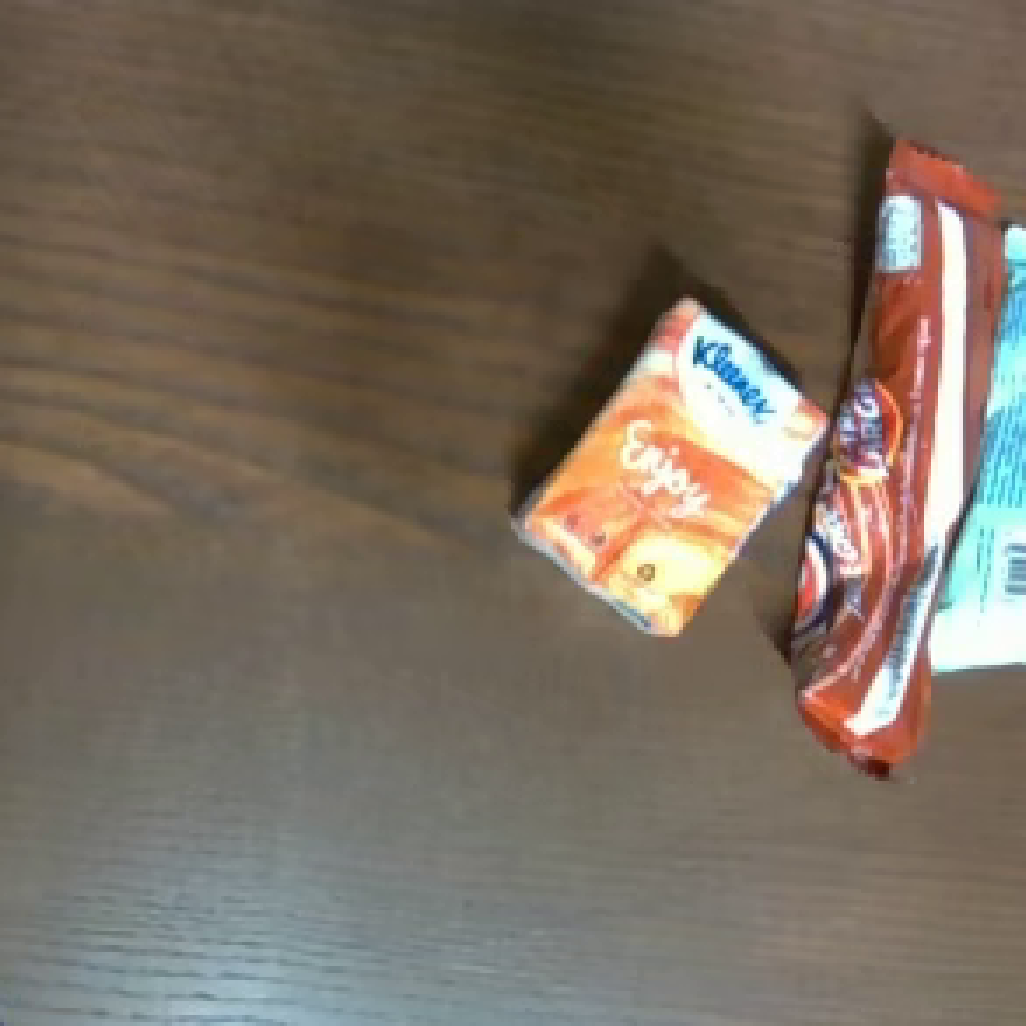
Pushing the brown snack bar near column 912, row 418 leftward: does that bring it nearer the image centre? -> yes
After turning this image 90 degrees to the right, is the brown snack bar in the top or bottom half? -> bottom
